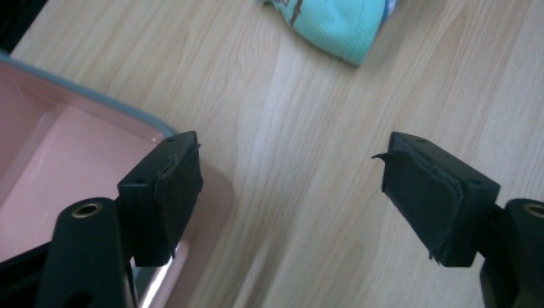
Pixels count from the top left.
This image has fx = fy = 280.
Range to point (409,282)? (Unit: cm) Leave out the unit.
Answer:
17.4
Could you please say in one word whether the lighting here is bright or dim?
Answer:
Bright
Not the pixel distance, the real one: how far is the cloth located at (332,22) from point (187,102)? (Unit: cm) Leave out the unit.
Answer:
14.4
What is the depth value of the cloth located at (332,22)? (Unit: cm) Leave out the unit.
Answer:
20.2
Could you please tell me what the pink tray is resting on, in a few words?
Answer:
The light wood-grain surface
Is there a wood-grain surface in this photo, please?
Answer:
Yes, there is.
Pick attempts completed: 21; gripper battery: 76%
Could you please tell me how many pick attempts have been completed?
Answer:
21 pick attempts have been completed.
